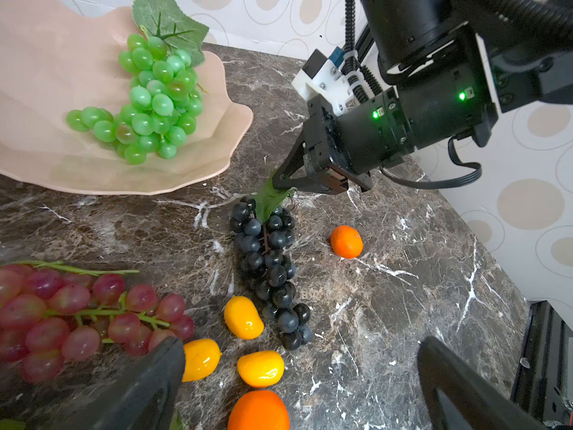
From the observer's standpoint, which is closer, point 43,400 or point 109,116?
point 43,400

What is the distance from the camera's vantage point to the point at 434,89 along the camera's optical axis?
17.0 cm

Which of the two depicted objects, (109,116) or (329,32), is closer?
(109,116)

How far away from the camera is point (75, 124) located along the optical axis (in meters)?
0.248

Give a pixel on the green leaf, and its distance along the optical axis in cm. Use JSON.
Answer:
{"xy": [270, 204], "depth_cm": 27.8}

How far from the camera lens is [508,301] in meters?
0.431

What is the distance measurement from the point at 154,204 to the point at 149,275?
2.77 inches

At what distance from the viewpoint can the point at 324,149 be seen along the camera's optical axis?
0.198m

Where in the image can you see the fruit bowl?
(182, 180)

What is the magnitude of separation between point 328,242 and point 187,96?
9.12 inches

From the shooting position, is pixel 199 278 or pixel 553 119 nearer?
pixel 199 278

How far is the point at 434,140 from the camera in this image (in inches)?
7.40

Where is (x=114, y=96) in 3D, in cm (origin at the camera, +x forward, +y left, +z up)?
(28.3, 19.3, 12.5)

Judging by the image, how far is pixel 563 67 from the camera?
0.385 feet

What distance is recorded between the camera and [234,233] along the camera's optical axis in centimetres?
27.3

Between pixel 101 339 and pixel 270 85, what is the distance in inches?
17.46

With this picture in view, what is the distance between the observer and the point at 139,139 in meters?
0.244

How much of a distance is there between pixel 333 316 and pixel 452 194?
0.511m

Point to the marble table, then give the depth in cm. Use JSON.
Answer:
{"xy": [424, 261], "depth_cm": 38.8}

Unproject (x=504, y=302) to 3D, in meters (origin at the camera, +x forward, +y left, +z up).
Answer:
(0.424, -0.406, -0.152)
